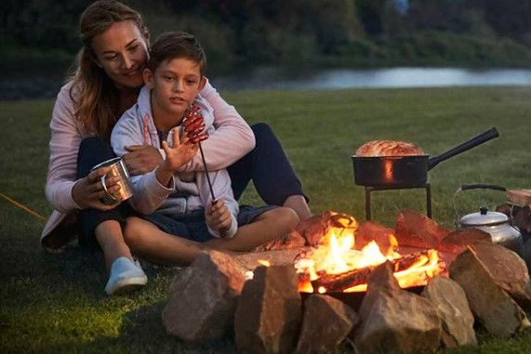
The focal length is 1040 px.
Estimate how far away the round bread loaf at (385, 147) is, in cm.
504.3
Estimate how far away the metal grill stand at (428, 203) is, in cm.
512.9
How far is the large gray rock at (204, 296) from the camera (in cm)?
369.1
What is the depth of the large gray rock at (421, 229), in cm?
462.9
